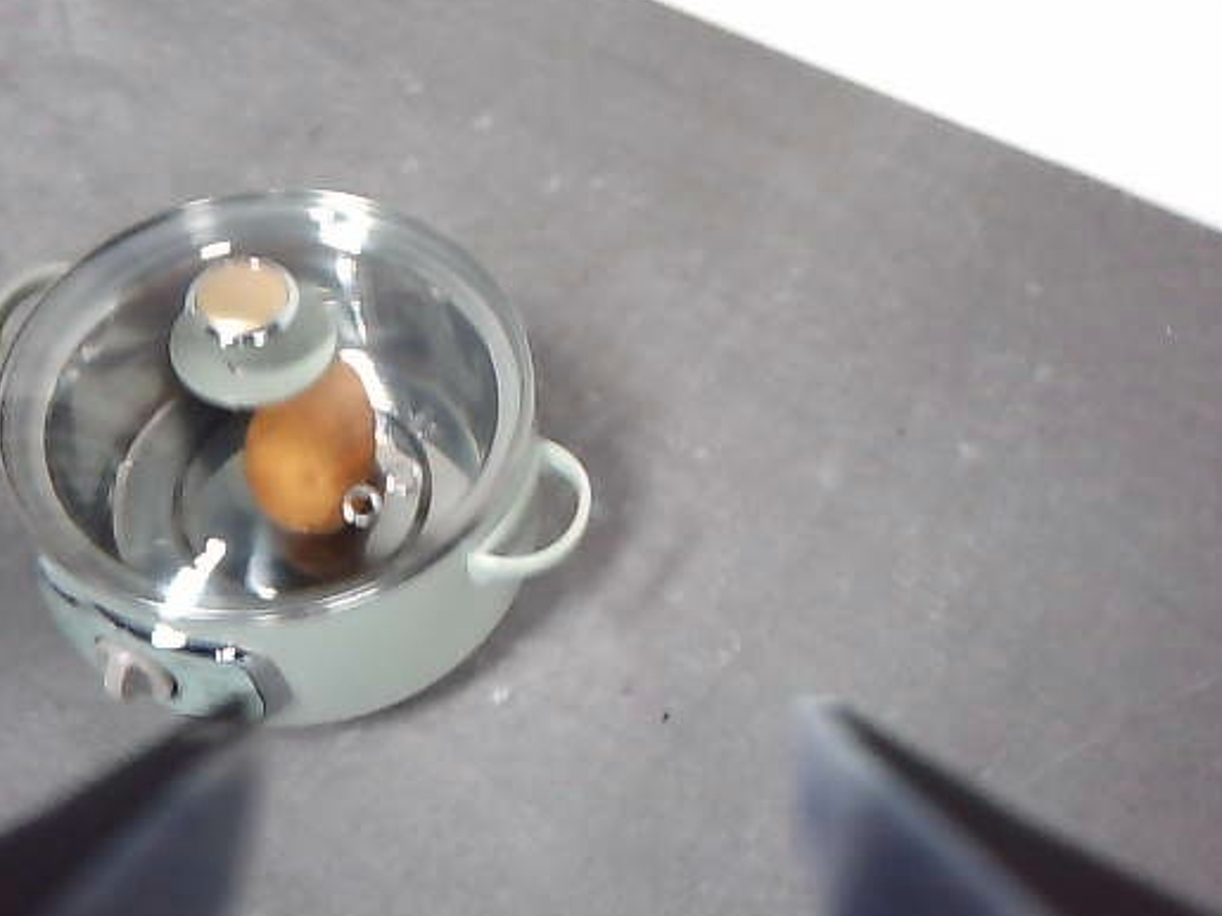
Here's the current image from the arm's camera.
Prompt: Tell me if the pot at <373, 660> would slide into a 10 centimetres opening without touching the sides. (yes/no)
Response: No

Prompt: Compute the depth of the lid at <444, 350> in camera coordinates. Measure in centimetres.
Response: 54.1 centimetres

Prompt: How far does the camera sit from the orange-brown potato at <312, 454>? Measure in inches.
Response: 19.8 inches

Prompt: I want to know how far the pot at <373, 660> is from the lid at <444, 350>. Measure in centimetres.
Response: 16.5 centimetres

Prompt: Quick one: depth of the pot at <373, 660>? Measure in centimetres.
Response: 47.4 centimetres

